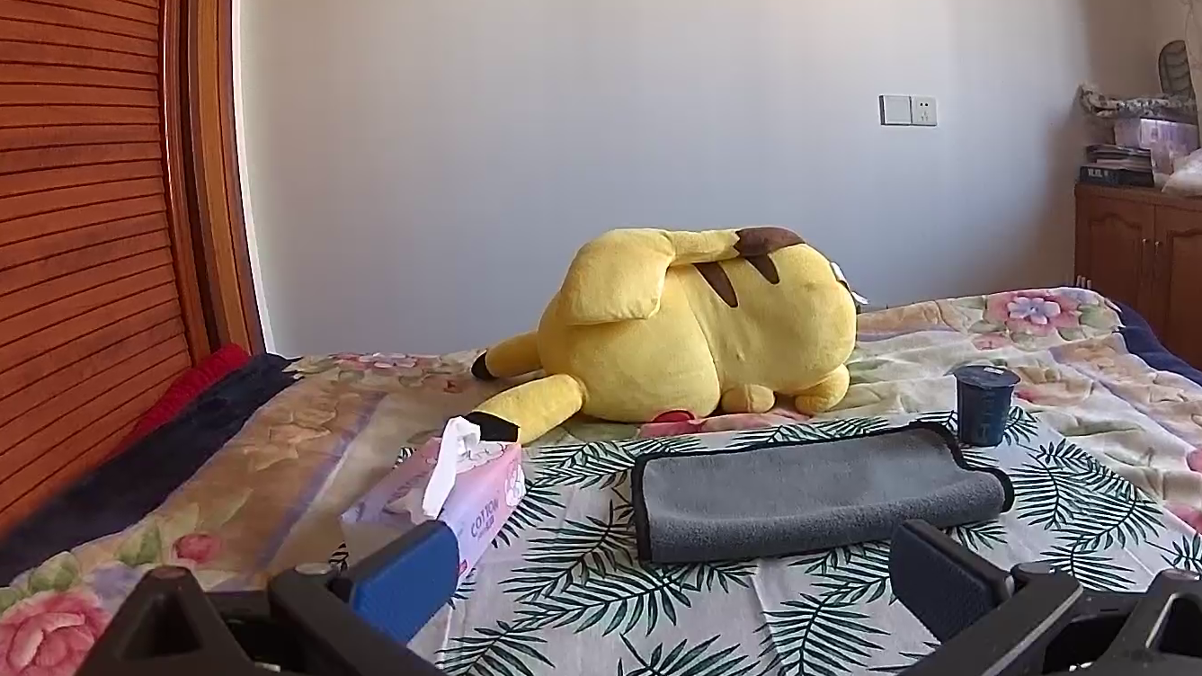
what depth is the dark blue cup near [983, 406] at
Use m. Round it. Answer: The dark blue cup near [983, 406] sits about 0.57 m away.
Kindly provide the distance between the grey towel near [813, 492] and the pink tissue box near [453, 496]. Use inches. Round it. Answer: That's roughly 11 in.
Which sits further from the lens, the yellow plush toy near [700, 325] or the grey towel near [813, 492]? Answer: The yellow plush toy is deeper.
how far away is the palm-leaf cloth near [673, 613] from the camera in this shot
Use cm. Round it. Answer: Close to 38 cm.
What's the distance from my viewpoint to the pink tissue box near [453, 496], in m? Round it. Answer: 0.43 m or so.
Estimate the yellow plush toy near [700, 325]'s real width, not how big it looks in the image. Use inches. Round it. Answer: 8 in wide.
